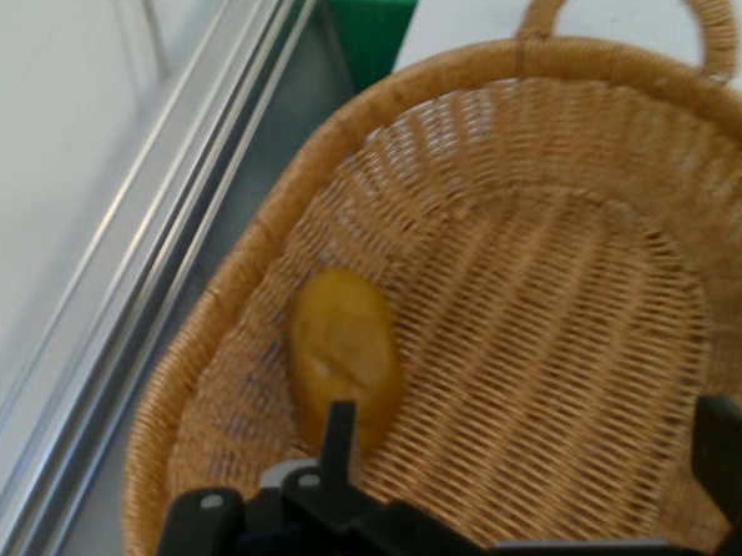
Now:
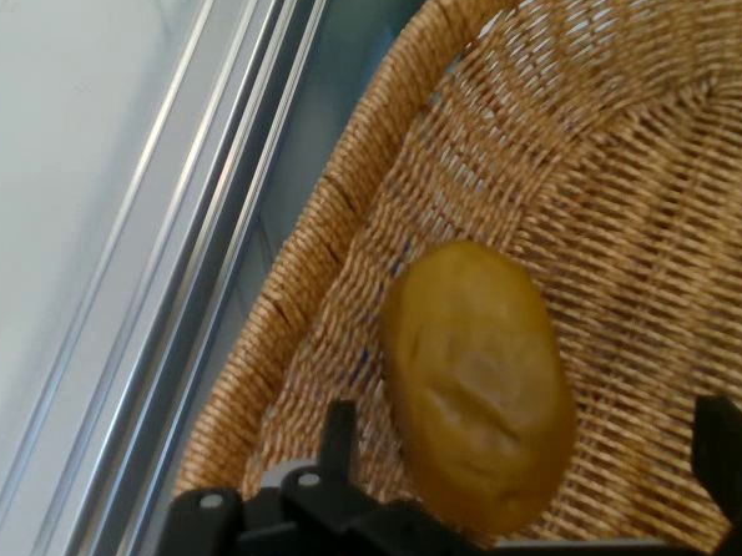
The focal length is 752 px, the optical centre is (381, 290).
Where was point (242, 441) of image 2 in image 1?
[185, 385]
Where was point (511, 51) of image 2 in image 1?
[387, 154]
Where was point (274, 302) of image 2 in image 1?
[215, 295]
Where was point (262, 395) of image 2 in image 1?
[201, 356]
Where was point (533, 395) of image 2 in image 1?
[375, 362]
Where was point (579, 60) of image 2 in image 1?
[433, 164]
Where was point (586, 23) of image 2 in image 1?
[438, 140]
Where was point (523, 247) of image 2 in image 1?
[388, 282]
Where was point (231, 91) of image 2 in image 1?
[189, 162]
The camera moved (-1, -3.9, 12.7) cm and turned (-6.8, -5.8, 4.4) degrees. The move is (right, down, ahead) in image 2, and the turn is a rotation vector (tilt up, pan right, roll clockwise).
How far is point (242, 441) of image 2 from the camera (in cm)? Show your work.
In image 1: (185, 385)
Lens distortion: small
With the camera's turn undone = (185, 385) rotated by (6.8, 5.8, -4.4) degrees = (270, 306)
Parallax in y = 306 − 441 = -135 px
Pixels from centre = 306 − 290 = 16 px
Depth = (focal length × move down − pixels from centre × move ahead) / parallax = (752 × (-3.9) − 16 × 12.7) / (-135) = (-2932.8 − 203.2) / (-135) = -3136 / (-135) = 23.2 cm
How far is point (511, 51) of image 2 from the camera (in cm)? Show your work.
In image 1: (387, 154)
Lens distortion: small
With the camera's turn undone = (387, 154) rotated by (6.8, 5.8, -4.4) degrees = (450, 55)
Parallax in x = 450 − 511 = -61 px
Pixels from centre = 450 − 381 = 69 px
Depth = (focal length × move right − pixels from centre × move ahead) / parallax = (752 × (-1) − 69 × 12.7) / (-61) = (-752 − 876.3) / (-61) = -1628.3 / (-61) = 26.7 cm
